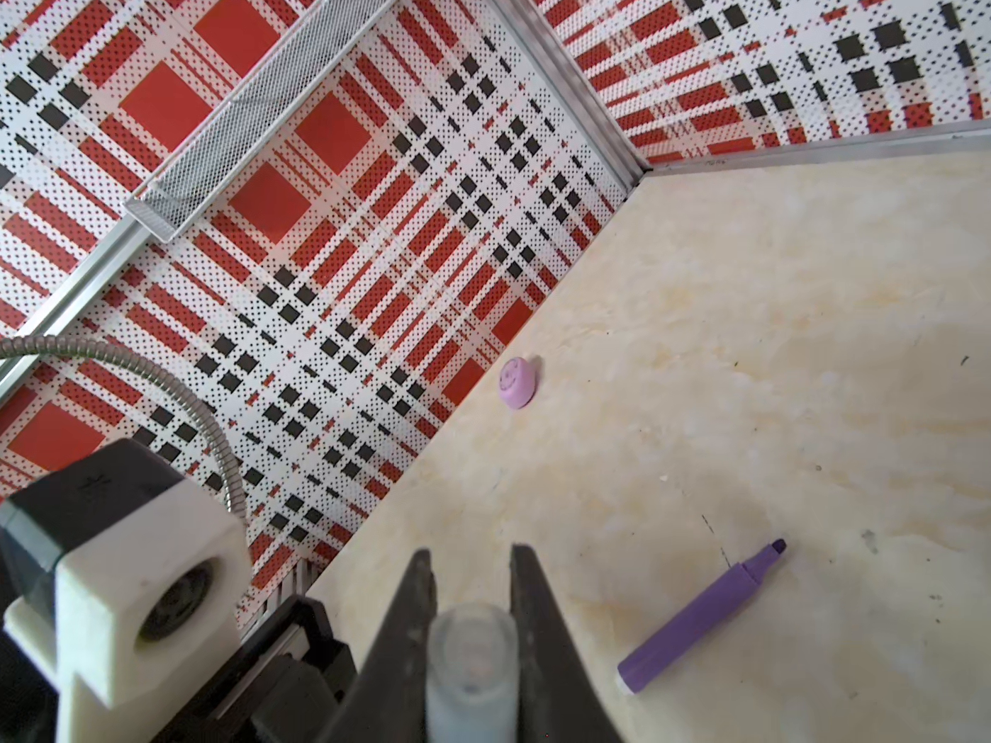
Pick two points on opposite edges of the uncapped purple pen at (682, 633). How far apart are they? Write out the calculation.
Real span ≈ 11.9 cm
Opposite edges: (624, 684), (786, 545)
Apparent span = sqrt((786 - 624)^2 + (684 - 545)^2) = 213 px
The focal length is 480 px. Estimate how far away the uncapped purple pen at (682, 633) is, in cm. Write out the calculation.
Distance = focal length * real span / apparent span = 480 * 11.9 / 213 = 26.8 cm
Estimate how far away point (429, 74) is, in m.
0.628
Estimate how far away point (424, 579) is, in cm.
7.9
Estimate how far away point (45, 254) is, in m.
0.519
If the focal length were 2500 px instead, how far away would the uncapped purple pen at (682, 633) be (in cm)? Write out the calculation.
Distance = focal length * real span / apparent span = 2500 * 11.9 / 213 = 139.7 cm
